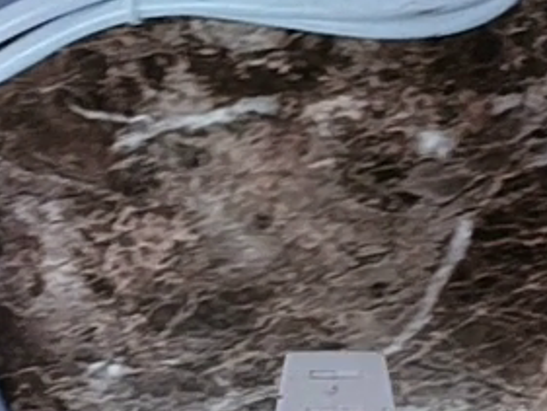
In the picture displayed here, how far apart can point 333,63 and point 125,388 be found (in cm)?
11.2

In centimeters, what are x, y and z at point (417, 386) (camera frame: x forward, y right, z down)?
(16.7, 3.7, 4.7)

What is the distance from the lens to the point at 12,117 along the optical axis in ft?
0.616

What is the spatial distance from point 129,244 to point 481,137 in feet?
0.323

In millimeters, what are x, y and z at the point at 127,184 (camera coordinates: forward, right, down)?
(180, -40, -6)

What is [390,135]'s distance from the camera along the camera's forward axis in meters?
0.158

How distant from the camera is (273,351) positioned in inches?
6.95

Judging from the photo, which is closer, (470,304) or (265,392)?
(470,304)

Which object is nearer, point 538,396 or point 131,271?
point 538,396

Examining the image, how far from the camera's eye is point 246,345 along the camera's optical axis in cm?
17.8

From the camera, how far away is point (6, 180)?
0.630 ft

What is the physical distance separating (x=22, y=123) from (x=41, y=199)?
0.075 ft

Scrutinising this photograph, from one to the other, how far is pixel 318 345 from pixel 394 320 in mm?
22

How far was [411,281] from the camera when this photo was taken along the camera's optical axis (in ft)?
0.532

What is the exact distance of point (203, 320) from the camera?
7.12 inches

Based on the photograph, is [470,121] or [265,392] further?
[265,392]

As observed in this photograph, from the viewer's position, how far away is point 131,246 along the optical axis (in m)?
0.183

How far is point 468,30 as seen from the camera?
148 mm

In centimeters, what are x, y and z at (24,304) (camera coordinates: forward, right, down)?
(19.8, -7.8, 3.2)

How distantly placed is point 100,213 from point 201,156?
36 millimetres
